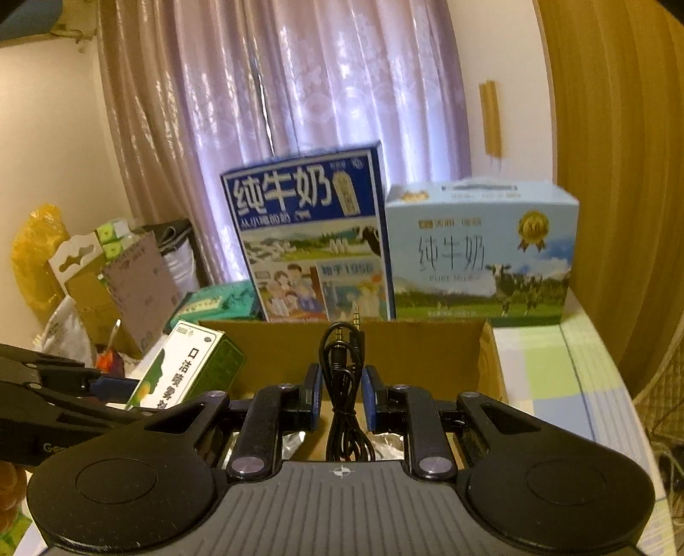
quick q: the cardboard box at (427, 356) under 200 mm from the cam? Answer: No
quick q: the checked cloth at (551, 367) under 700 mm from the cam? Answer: Yes
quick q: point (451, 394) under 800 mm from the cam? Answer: Yes
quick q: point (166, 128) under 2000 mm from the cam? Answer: Yes
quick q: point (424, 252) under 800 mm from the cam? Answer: Yes
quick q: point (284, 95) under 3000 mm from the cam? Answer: Yes
